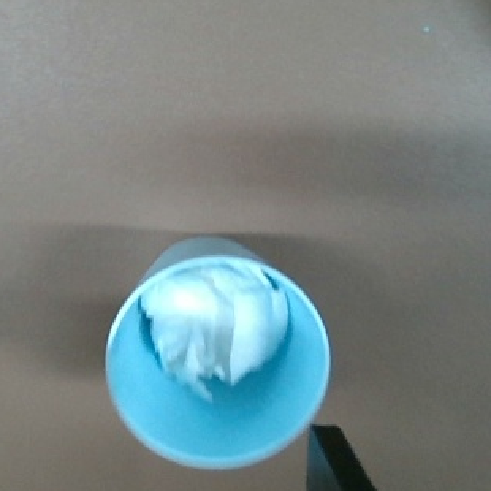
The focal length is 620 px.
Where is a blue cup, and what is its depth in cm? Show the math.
Position in the image: (254, 417)
Edge pixels: (157, 451), (278, 273)
Size in pixels = √((278 - 157)² + (451 - 273)²) = 215 px
Real size ≈ 8.3 cm
Distance from the camera = focal length × real size / size in pixels = 620 × 8.3 / 215 = 23.9 cm
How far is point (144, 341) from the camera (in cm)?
26.8
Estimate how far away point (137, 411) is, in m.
0.23
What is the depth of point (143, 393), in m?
0.24
